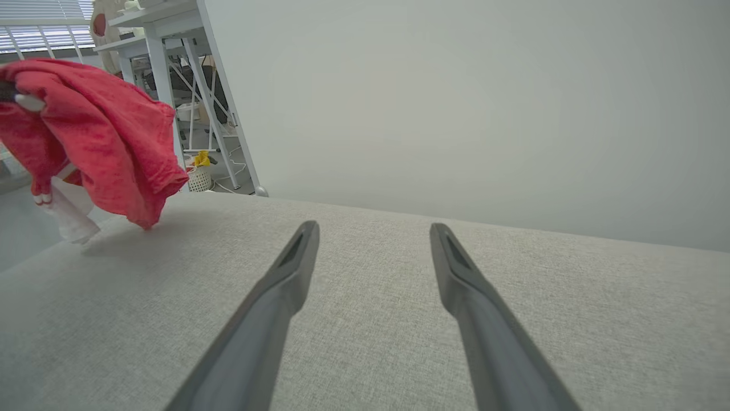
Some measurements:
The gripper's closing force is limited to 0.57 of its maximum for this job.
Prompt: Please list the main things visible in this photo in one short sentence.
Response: The photo shows a red cloth, two gripper fingers, white furniture, a pale panel, a white basket and window blinds.

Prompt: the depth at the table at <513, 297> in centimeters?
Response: About 23.0 cm.

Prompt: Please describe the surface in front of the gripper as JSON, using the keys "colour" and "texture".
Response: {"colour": "light grey", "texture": "finely speckled"}

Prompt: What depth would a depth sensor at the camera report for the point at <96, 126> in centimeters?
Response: About 24.8 cm.

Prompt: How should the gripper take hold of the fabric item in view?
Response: Pinch a fold of it gently.

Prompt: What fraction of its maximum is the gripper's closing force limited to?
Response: 0.57 of its maximum

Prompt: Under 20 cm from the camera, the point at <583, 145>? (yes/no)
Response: No.

